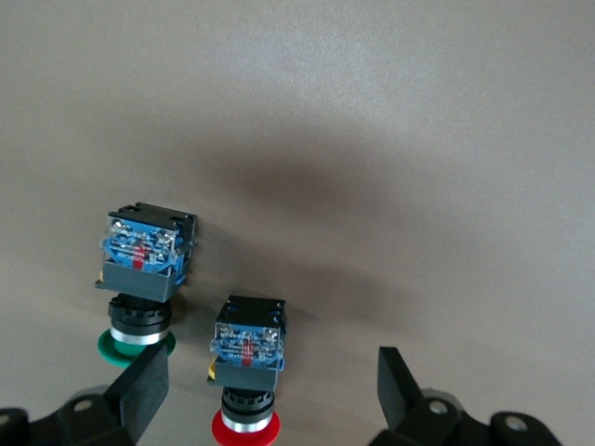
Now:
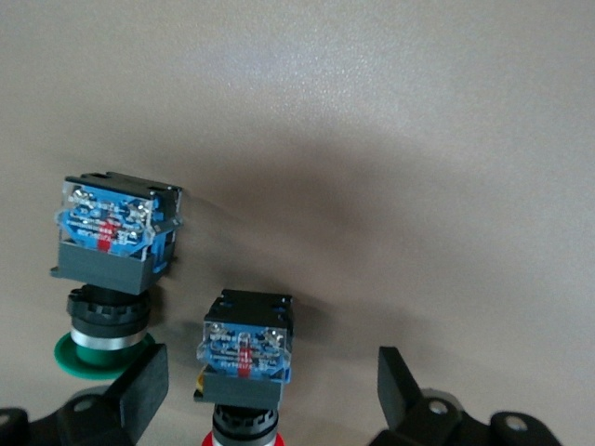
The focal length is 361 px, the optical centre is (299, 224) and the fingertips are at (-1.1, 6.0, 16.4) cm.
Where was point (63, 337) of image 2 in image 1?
[104, 333]
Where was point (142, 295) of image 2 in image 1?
[167, 302]
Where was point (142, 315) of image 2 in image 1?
[166, 317]
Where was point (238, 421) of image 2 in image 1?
[242, 400]
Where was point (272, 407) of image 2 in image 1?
[269, 389]
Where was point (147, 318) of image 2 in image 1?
[169, 319]
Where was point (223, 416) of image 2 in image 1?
[230, 396]
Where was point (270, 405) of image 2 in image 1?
[267, 388]
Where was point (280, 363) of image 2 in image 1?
[274, 355]
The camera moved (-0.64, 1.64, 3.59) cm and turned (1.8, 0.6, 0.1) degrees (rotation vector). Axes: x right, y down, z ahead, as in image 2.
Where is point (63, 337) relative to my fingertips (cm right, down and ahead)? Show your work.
Match in image 1: (104, 333)
Lens distortion: small
Without the rotation = (104, 333) rotated by (-1.8, -0.6, -0.1) degrees = (97, 347)
Disparity in x = 97 − 63 = 34 px
Pixels from centre = 97 − 299 = -202 px
Depth = (focal length × move right − pixels from centre × move ahead) / disparity = (361 × (-0.64) − (-202) × 3.59) / 34 = (-231.04 − (-725.18)) / 34 = 494.14 / 34 = 14.5 cm
Right of the camera = (x − centre x) × depth / focal length = (63 − 299) × 14.5 / 361 = -9.5 cm
Down from the camera = (y − centre y) × depth / focal length = (337 − 224) × 14.5 / 361 = 4.5 cm
From the fingertips = (right, down, depth) − fingertips = (-9.5, 4.5, 14.5) − (-1.1, 6.0, 16.4) = (-8.4, -1.5, -1.9) cm
Would closing now pinch that exact spot? no
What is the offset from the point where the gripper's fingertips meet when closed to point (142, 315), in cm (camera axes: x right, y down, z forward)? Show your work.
Match in image 1: (166, 317)
Lens distortion: small
Without the rotation = (166, 317) rotated by (-1.8, -0.6, -0.1) degrees = (161, 330)
Disparity in x = 161 − 142 = 19 px
Pixels from centre = 161 − 299 = -138 px
Depth = (focal length × move right − pixels from centre × move ahead) / disparity = (361 × (-0.64) − (-138) × 3.59) / 19 = (-231.04 − (-495.42)) / 19 = 264.38 / 19 = 13.9 cm
Right of the camera = (x − centre x) × depth / focal length = (142 − 299) × 13.9 / 361 = -6.0 cm
Down from the camera = (y − centre y) × depth / focal length = (315 − 224) × 13.9 / 361 = 3.5 cm
From the fingertips = (right, down, depth) − fingertips = (-6.0, 3.5, 13.9) − (-1.1, 6.0, 16.4) = (-4.9, -2.5, -2.5) cm
Would closing now pinch that exact spot? no
